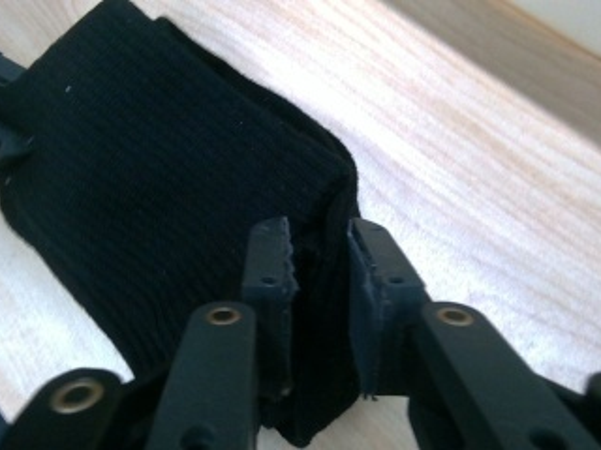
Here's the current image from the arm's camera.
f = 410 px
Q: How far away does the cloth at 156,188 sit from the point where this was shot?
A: 11.1 centimetres
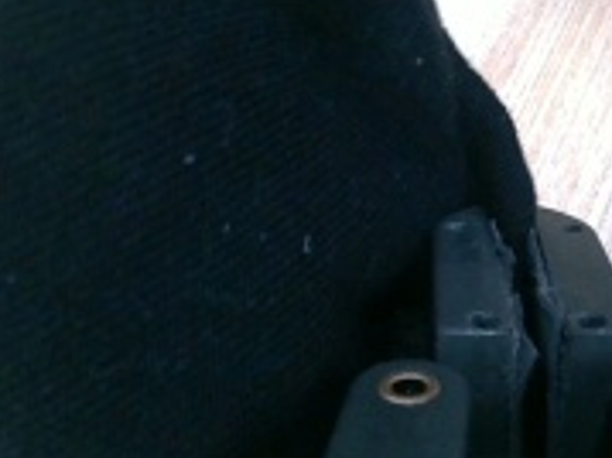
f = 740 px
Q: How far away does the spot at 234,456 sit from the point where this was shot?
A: 8.3 centimetres
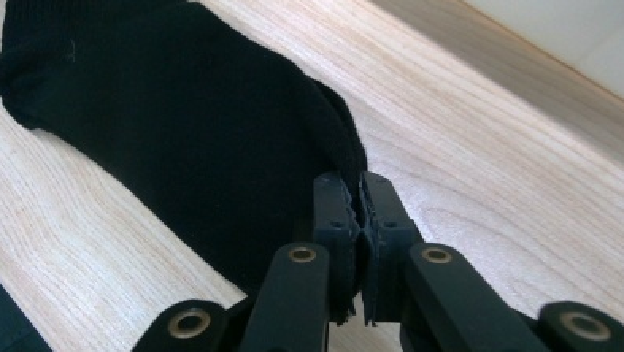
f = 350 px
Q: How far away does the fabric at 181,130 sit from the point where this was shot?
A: 13.7 centimetres
